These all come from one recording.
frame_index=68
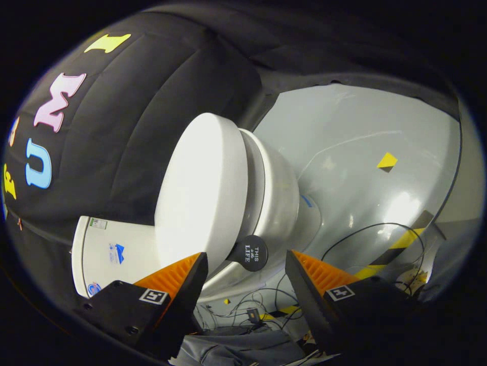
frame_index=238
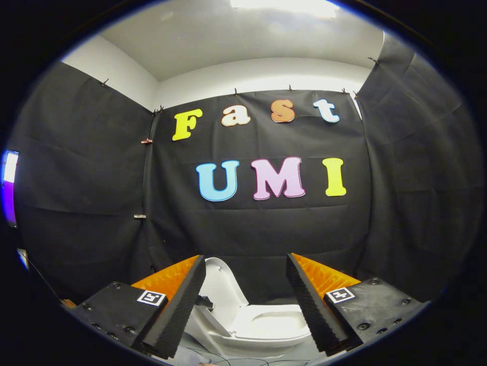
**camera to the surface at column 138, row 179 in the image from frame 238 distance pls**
Its depth is about 44.9 in.

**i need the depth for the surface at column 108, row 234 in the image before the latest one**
Looks like 14.2 in.

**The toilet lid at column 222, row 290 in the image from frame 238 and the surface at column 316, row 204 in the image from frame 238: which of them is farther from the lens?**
The surface at column 316, row 204 in the image from frame 238 is the more distant one.

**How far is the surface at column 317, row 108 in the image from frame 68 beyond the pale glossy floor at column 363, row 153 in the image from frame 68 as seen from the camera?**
That's about 7.0 in.

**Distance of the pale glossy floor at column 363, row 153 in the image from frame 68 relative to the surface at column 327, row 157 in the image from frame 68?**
About 5.2 in, straight-line.

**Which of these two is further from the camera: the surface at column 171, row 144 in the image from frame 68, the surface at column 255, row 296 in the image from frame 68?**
That would be the surface at column 171, row 144 in the image from frame 68.

